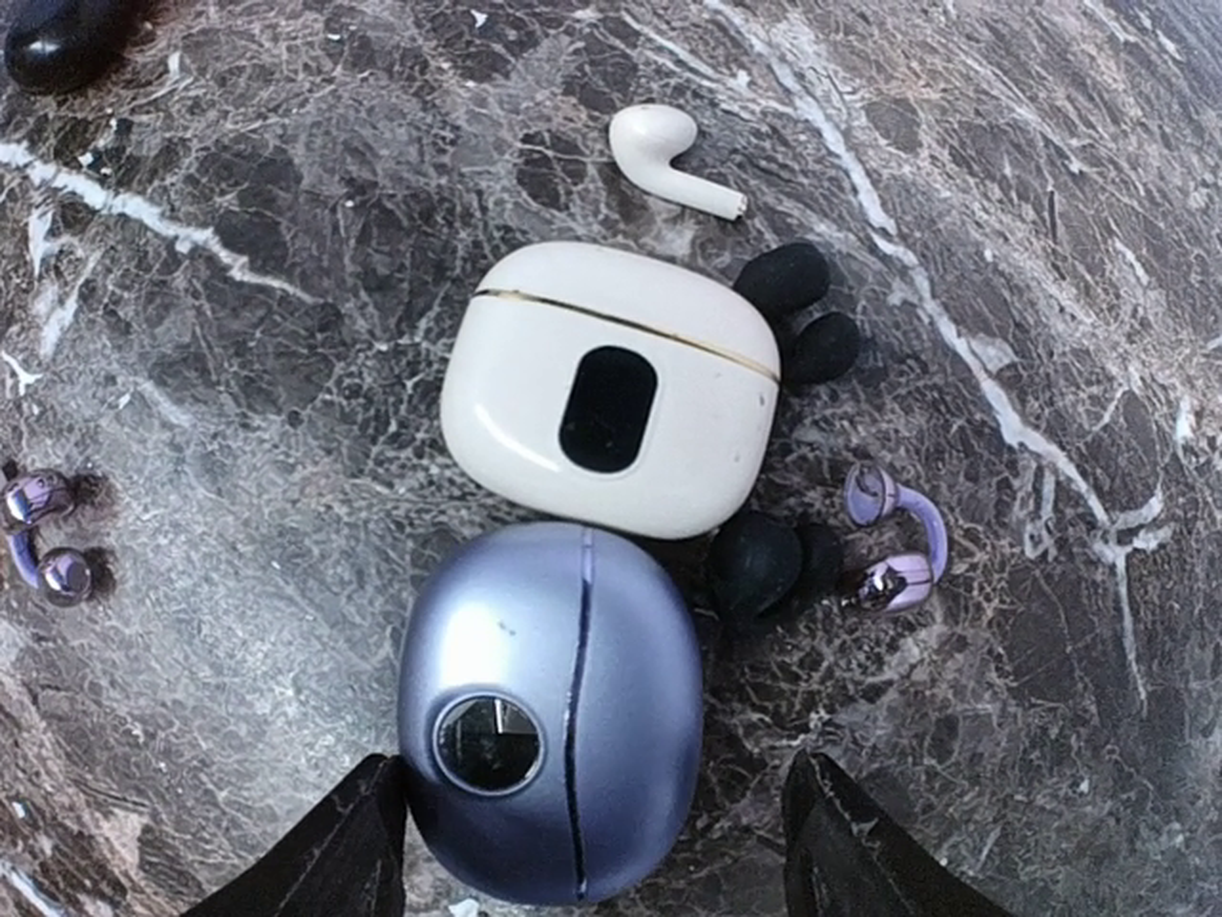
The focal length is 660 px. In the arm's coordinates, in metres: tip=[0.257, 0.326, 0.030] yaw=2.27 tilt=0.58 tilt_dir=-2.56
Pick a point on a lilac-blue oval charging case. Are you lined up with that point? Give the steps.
Lilac-blue oval charging case: pixel (556, 709)
Where the gripper would land: (595, 792)
Error right in the picture ~ -0.006 m
Error up in the picture ~ 0.017 m
Picture right, in the arm's axes = (cos(yaw), sin(yaw)) = (cos(2.27), sin(2.27)) = (-0.644, 0.765)
Picture up, in the arm's axes = (-sin(yaw), cos(yaw)) = (-0.765, -0.644)
Move = error right * picture right + error up * picture up = -0.006 * (-0.644, 0.765) + 0.017 * (-0.765, -0.644) = (-0.009, -0.016) m
Target = tip + move = (0.257, 0.326) + (-0.009, -0.016) = (0.248, 0.310) m
Length of the move = sqrt((-0.009)**2 + (-0.016)**2) = 0.018 m
Lined up (within 0.02 m)? 0.018 < 0.02, so yes
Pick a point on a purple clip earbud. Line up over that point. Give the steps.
Purple clip earbud: pixel (907, 575)
Where the gripper would land: (595, 792)
Error right in the picture ~ 0.054 m
Error up in the picture ~ 0.033 m
Picture right, in the arm's axes = (cos(yaw), sin(yaw)) = (cos(2.27), sin(2.27)) = (-0.644, 0.765)
Picture up, in the arm's axes = (-sin(yaw), cos(yaw)) = (-0.765, -0.644)
Move = error right * picture right + error up * picture up = 0.054 * (-0.644, 0.765) + 0.033 * (-0.765, -0.644) = (-0.060, 0.020) m
Target = tip + move = (0.257, 0.326) + (-0.060, 0.020) = (0.197, 0.346) m
Length of the move = sqrt((-0.060)**2 + 0.020**2) = 0.063 m
Already lined up (within 0.02 m)? 0.063 >= 0.02, so no
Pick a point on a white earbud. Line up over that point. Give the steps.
White earbud: pixel (674, 151)
Where the gripper would land: (595, 792)
Error right in the picture ~ 0.016 m
Error up in the picture ~ 0.113 m
Picture right, in the arm's axes = (cos(yaw), sin(yaw)) = (cos(2.27), sin(2.27)) = (-0.644, 0.765)
Picture up, in the arm's axes = (-sin(yaw), cos(yaw)) = (-0.765, -0.644)
Move = error right * picture right + error up * picture up = 0.016 * (-0.644, 0.765) + 0.113 * (-0.765, -0.644) = (-0.097, -0.061) m
Target = tip + move = (0.257, 0.326) + (-0.097, -0.061) = (0.160, 0.265) m
Length of the move = sqrt((-0.097)**2 + (-0.061)**2) = 0.115 m
Already lined up (within 0.02 m)? 0.115 >= 0.02, so no
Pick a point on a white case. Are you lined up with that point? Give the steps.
White case: pixel (611, 413)
Where the gripper would land: (595, 792)
Error right in the picture ~ 0.002 m
Error up in the picture ~ 0.058 m
Picture right, in the arm's axes = (cos(yaw), sin(yaw)) = (cos(2.27), sin(2.27)) = (-0.644, 0.765)
Picture up, in the arm's axes = (-sin(yaw), cos(yaw)) = (-0.765, -0.644)
Move = error right * picture right + error up * picture up = 0.002 * (-0.644, 0.765) + 0.058 * (-0.765, -0.644) = (-0.046, -0.036) m
Target = tip + move = (0.257, 0.326) + (-0.046, -0.036) = (0.211, 0.290) m
Length of the move = sqrt((-0.046)**2 + (-0.036)**2) = 0.058 m
Lined up (within 0.02 m)? 0.058 >= 0.02, so no
